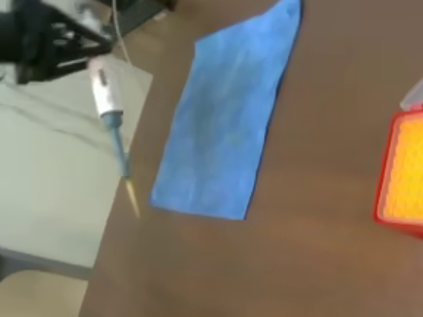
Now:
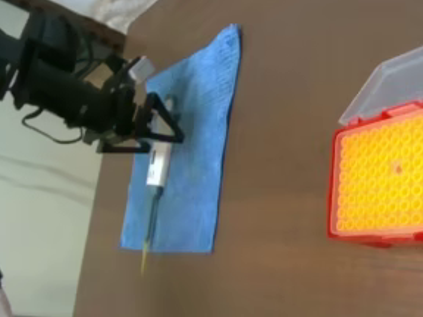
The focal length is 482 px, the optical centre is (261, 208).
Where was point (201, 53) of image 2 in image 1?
[257, 19]
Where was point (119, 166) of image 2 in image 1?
[158, 124]
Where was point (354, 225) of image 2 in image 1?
[403, 212]
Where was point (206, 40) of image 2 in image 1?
[264, 6]
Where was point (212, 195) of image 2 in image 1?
[251, 164]
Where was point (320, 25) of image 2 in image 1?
[390, 4]
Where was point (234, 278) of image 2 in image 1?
[263, 249]
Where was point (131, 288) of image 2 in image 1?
[156, 245]
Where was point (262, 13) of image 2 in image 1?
out of view
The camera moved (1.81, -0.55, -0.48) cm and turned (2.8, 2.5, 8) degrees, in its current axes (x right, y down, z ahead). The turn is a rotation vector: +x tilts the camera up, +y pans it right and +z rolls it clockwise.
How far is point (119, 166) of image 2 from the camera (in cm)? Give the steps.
Match in image 1: (158, 124)
Lens distortion: small
Corrected for the turn = (158, 124) rotated by (-2.8, -2.5, -8) degrees = (127, 164)
Shift in x = 127 - 119 = 8 px, too small to triangulate
Depth by eye ≈ 90.9 cm
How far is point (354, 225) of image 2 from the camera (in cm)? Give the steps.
Match in image 1: (403, 212)
Lens distortion: small
Corrected for the turn = (403, 212) rotated by (-2.8, -2.5, -8) degrees = (381, 217)
Shift in x = 381 - 354 = 27 px
Pixels from centre = 381 - 261 = 120 px
Depth = (focal length × move right - pixels from centre × move ahead) / shift = (482 × 1.81 - 120 × (-0.48)) / 27 = (872.42 - (-57.6)) / 27 = 930.02 / 27 = 34.4 cm
